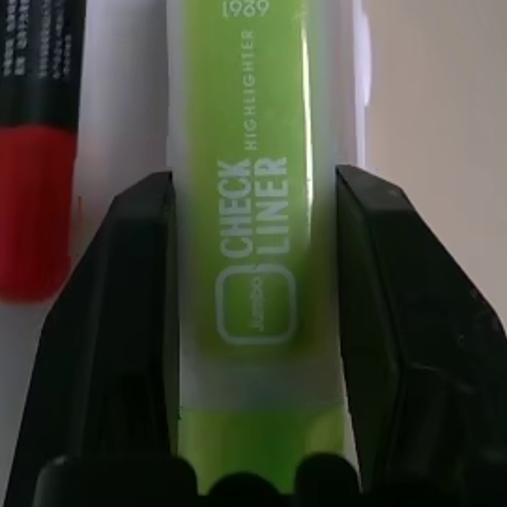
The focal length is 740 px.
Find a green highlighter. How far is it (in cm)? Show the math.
Position in the image: (249, 111)
Endpoints: (179, 194), (334, 190)
Size in the image = √((334 − 179)² + (194 − 190)²) = 155 px
True size ≈ 2.3 cm
Distance = focal length × true size ÷ size in the image = 740 × 2.3 ÷ 155 = 11.0 cm
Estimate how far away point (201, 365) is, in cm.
10.7
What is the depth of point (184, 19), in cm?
11.4
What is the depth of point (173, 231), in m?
0.106
